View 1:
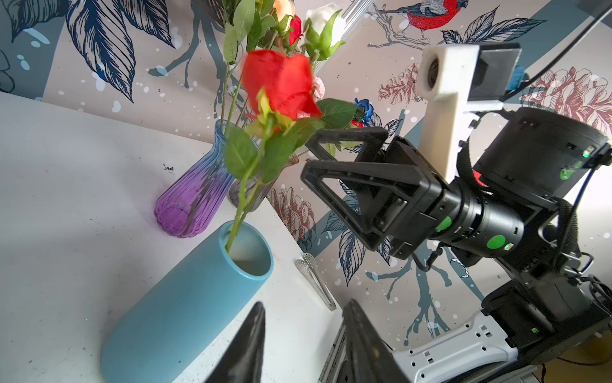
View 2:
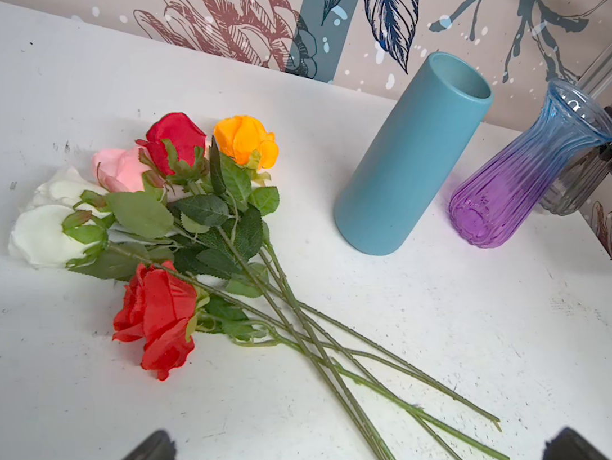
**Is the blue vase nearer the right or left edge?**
Right

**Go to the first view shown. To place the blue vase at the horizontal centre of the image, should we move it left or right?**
Right

